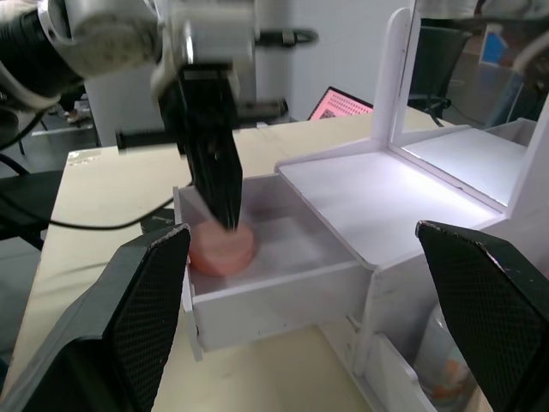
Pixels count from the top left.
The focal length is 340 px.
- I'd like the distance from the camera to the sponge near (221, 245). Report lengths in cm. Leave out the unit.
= 26.3
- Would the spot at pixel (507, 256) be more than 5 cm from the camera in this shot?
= yes
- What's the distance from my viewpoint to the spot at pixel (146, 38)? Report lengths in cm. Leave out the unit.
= 24.3
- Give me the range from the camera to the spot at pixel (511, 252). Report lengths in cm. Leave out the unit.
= 7.2
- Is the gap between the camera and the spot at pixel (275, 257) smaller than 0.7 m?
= yes
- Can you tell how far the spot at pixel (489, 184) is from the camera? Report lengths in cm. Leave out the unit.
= 26.4
